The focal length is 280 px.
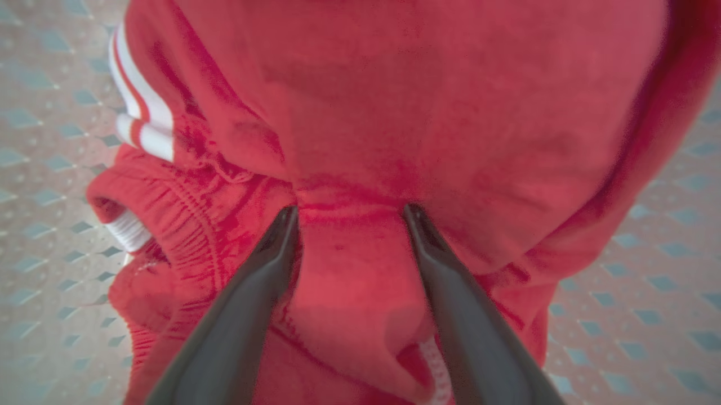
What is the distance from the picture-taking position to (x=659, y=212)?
0.10 meters

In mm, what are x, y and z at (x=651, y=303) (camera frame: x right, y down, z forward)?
(100, 38, 89)

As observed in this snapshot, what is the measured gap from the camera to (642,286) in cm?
9.3

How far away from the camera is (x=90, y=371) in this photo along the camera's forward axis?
0.11 metres

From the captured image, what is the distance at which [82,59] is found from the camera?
9.1 cm

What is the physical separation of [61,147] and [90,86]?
0.082ft

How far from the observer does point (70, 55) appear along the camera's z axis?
0.287 feet

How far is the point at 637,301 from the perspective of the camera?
9.3cm

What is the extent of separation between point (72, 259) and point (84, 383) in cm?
5.2

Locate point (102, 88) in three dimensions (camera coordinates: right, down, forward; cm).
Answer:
(-10.0, -4.1, 10.2)

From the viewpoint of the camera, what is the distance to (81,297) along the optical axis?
0.388 feet

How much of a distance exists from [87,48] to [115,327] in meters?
0.12

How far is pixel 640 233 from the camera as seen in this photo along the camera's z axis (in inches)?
3.89

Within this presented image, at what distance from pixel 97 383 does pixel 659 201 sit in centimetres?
23.4

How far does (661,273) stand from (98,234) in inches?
8.94

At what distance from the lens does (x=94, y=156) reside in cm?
11.1

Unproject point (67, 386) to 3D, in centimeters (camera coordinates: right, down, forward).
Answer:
(-11.6, 7.6, 9.9)

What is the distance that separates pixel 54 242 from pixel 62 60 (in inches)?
2.84
